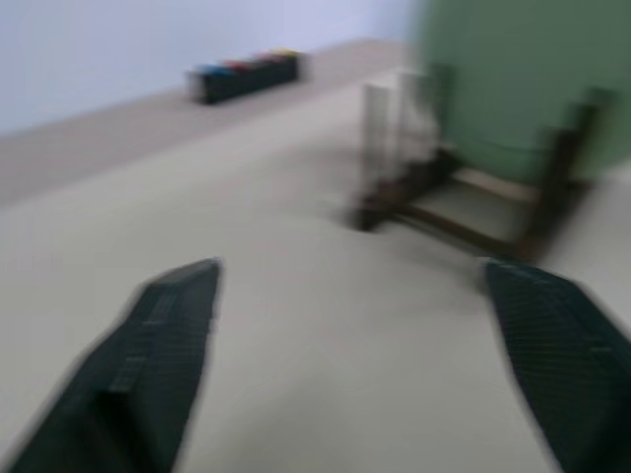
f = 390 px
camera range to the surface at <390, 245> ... 265 millimeters
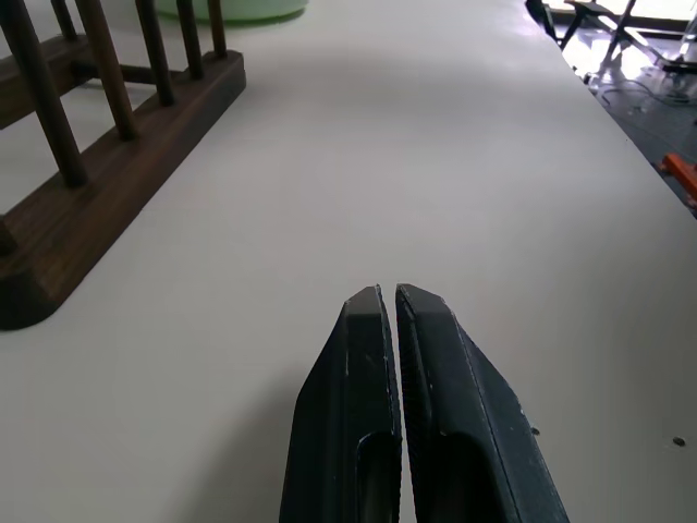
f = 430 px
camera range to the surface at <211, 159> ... 212 millimeters
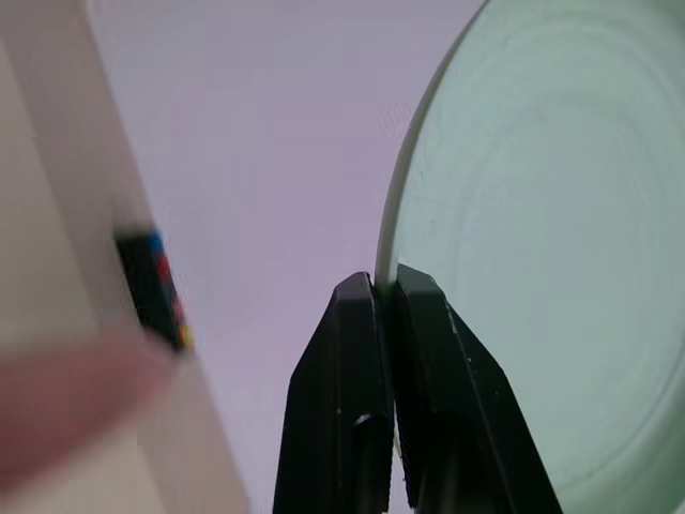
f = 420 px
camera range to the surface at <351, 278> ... 85 millimeters
